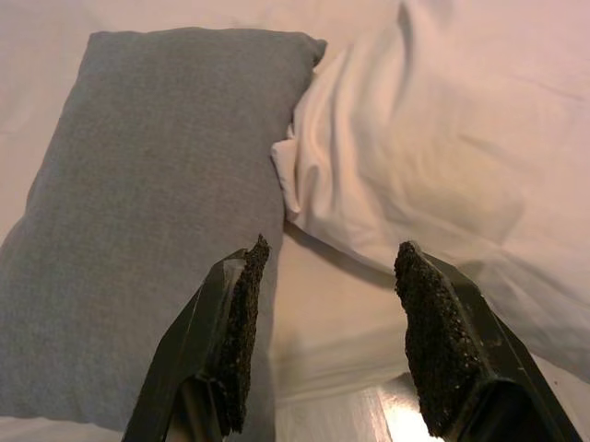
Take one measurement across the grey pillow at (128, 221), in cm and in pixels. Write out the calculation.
True span ≈ 19.9 cm
Edges: (25, 208), (282, 242)
Span in pixels = √((282 - 25)² + (242 - 208)²) = 259 px
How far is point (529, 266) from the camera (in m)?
0.232
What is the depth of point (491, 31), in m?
0.272
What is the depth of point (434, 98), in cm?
27.0
